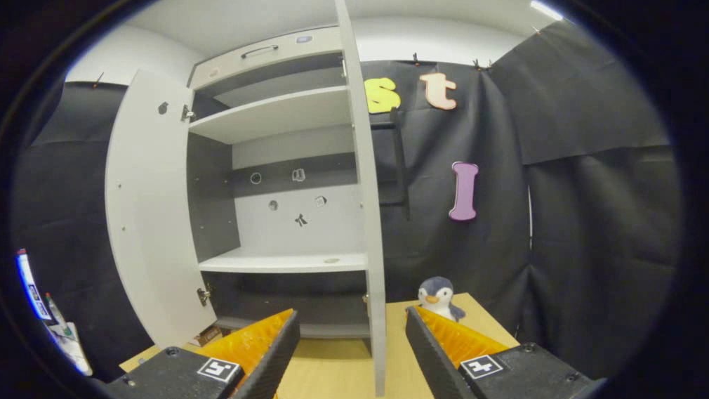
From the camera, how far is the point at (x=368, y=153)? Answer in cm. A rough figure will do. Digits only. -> 21
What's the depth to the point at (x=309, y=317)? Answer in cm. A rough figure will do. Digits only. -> 55
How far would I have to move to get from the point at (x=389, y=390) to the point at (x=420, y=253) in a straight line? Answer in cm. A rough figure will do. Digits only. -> 70
